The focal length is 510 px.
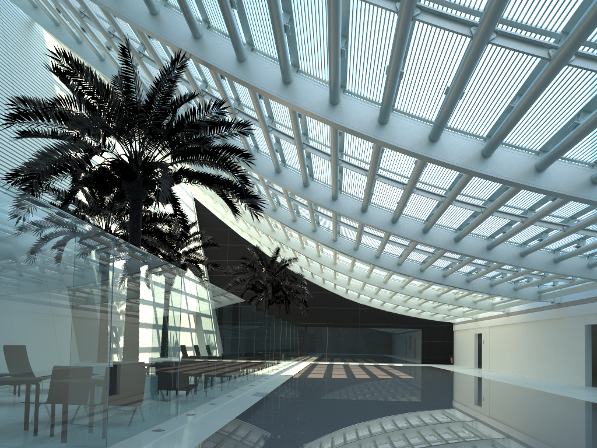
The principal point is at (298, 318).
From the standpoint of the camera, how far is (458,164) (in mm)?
8976

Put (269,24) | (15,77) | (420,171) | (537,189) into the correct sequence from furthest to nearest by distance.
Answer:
(15,77), (420,171), (537,189), (269,24)

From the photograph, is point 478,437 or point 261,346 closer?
point 478,437

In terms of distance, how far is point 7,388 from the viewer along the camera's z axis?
4.38 m

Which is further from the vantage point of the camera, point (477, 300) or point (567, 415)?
point (477, 300)

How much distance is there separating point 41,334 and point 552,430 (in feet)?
26.3

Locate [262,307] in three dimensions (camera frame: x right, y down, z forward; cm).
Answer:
(-289, -87, 4036)

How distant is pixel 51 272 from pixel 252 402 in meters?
7.26

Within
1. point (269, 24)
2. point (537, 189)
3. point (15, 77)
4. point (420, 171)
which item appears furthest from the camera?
point (15, 77)

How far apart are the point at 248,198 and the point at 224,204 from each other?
18914 millimetres

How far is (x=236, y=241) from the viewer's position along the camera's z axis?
134ft

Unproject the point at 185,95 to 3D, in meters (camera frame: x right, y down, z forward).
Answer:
(-2.42, -4.77, 10.86)

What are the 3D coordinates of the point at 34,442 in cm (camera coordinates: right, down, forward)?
(-249, 117, 479)

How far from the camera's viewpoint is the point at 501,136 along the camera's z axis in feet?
26.5

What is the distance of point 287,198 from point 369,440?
40.6 ft

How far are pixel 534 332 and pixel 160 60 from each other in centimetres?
1925

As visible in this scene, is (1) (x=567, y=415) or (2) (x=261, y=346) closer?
(1) (x=567, y=415)

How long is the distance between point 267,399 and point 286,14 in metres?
8.12

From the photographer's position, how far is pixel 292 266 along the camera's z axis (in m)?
39.8

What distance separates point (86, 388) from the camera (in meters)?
5.77

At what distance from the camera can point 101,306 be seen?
6094 mm

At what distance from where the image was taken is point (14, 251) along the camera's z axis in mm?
4443

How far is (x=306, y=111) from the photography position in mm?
9269
